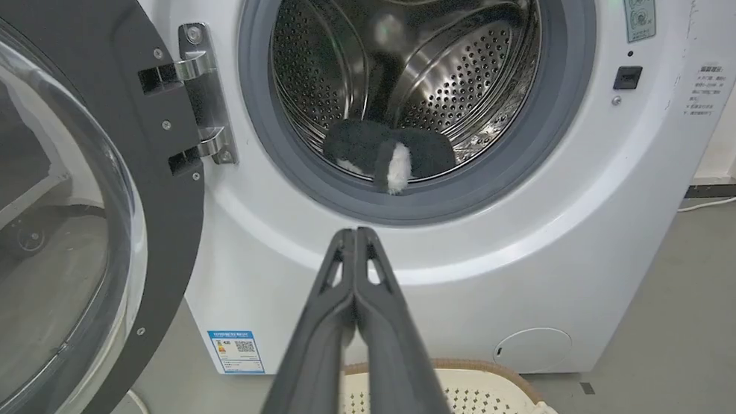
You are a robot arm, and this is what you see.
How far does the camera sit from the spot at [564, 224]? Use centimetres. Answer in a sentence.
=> The camera sees the spot at [564, 224] at a depth of 43.1 centimetres.
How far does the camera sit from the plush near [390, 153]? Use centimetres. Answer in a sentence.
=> The camera sees the plush near [390, 153] at a depth of 50.4 centimetres.
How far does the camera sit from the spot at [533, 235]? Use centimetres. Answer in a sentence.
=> The camera sees the spot at [533, 235] at a depth of 45.0 centimetres.
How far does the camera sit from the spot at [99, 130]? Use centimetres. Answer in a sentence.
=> The camera sees the spot at [99, 130] at a depth of 25.6 centimetres.
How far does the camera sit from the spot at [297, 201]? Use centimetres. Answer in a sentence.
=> The camera sees the spot at [297, 201] at a depth of 43.3 centimetres.
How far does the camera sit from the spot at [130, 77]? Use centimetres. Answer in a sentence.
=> The camera sees the spot at [130, 77] at a depth of 27.3 centimetres.
